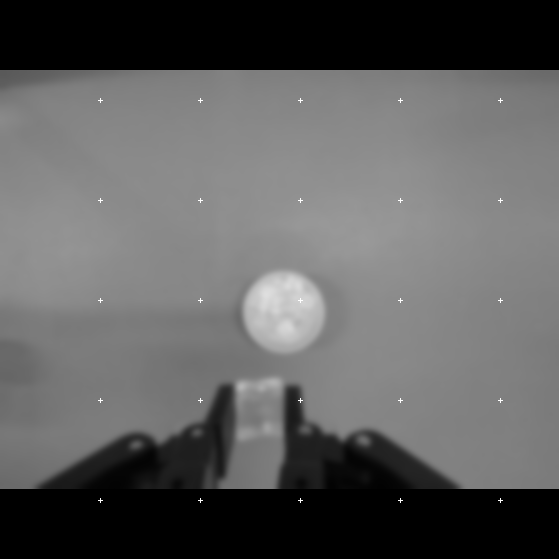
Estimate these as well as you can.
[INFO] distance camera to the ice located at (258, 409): 14.9 centimeters
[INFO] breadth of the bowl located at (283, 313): 14.1 centimeters
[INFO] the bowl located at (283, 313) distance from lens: 59.2 centimeters
